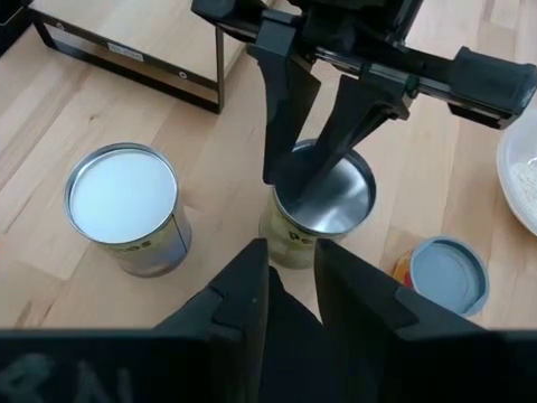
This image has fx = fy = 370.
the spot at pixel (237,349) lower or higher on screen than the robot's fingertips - lower
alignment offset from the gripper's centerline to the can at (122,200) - left by 9.3 centimeters, down by 2.2 centimeters
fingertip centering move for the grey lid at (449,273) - right by 14.3 centimeters, down by 10.1 centimeters
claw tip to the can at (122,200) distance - 14.8 centimeters
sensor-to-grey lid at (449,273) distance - 29.1 centimeters
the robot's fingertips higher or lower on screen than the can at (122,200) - lower
